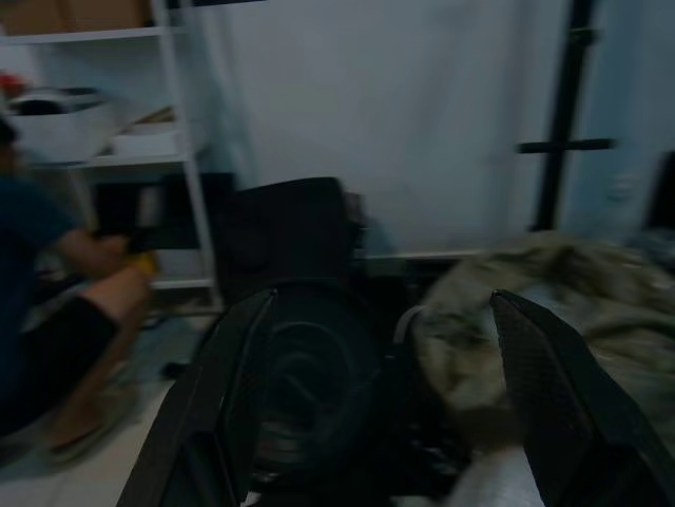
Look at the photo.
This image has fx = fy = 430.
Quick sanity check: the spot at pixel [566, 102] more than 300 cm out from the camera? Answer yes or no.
No
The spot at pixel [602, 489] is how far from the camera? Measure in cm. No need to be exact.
Roughly 7 cm
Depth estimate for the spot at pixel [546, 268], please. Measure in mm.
Roughly 914 mm
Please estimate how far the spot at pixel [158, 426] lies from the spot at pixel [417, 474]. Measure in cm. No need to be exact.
Roughly 101 cm
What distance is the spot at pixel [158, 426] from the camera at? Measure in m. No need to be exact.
Roughly 0.07 m
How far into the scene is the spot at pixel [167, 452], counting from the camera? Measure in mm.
Roughly 63 mm
